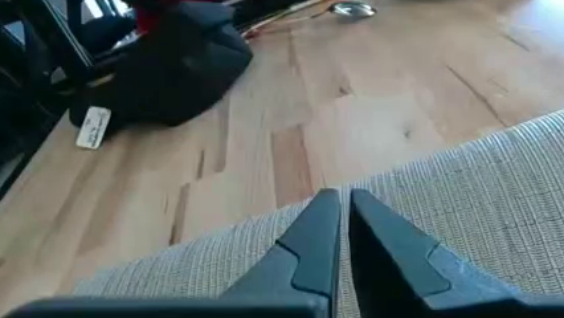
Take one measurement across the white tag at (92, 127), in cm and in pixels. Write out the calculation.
True span ≈ 5.3 cm
Endpoints: (86, 147), (100, 107)
Apparent span = √((100 - 86)² + (147 - 107)²) = 42 px
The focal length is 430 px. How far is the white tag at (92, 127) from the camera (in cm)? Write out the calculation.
Depth = focal length × true span / apparent span = 430 × 5.3 / 42 = 54.3 cm
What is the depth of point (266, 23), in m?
0.673
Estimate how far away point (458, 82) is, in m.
0.366
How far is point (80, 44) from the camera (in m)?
0.723
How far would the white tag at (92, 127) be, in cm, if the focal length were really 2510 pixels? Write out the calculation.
Depth = focal length × true span / apparent span = 2510 × 5.3 / 42 = 316.7 cm
